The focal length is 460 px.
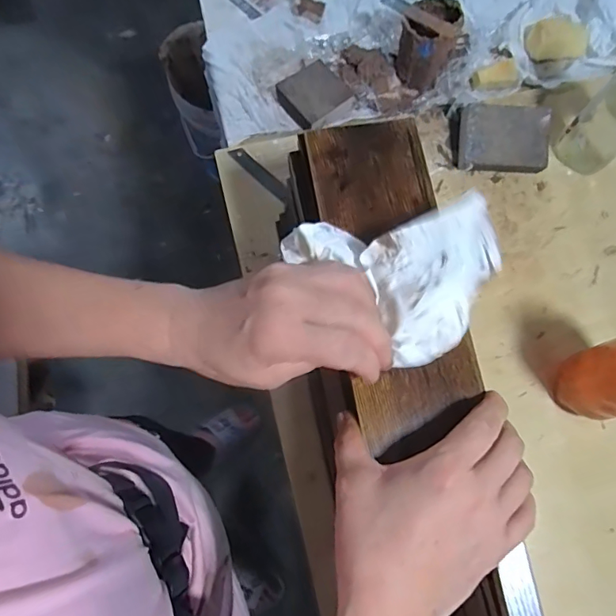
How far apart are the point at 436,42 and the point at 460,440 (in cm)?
46.7

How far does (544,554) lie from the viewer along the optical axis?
437mm

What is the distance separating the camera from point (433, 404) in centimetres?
29.8

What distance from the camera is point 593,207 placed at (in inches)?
21.52

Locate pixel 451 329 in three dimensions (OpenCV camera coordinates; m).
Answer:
(0.093, 0.015, 0.295)

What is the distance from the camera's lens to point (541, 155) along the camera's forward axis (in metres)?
0.530

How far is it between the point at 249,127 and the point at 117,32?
143.4 centimetres

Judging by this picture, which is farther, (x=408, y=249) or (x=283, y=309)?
(x=408, y=249)

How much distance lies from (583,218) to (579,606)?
412mm

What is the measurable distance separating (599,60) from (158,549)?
0.749 meters

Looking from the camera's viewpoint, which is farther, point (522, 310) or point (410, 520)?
point (522, 310)

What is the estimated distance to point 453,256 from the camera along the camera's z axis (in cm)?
27.8

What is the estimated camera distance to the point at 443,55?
0.544m

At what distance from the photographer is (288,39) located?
609 millimetres

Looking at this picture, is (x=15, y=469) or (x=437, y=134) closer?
(x=15, y=469)

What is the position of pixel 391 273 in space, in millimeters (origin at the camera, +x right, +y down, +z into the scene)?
(53, -21, 289)

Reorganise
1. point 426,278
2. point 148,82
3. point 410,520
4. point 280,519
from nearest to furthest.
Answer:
1. point 410,520
2. point 426,278
3. point 280,519
4. point 148,82

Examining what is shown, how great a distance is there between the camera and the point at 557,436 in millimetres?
473

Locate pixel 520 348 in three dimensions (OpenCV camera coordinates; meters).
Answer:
(0.233, 0.045, 0.500)

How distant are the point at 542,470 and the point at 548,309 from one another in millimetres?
173

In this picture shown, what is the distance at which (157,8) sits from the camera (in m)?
1.629

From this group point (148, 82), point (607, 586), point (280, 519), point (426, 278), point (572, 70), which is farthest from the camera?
point (148, 82)

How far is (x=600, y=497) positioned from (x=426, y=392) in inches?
12.06
